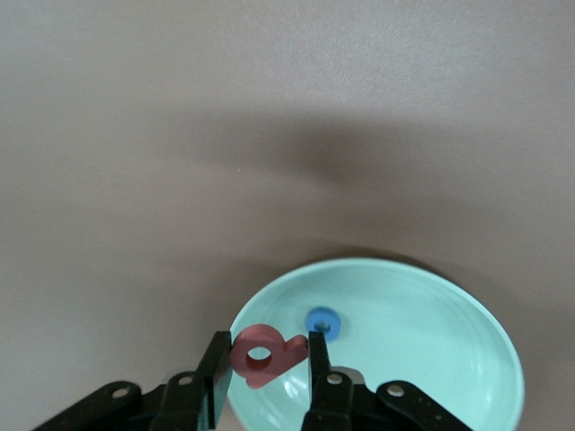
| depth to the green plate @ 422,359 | 0.245 metres |
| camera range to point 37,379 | 0.333 metres |
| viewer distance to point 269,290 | 0.225 metres |
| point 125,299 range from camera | 0.280 metres |
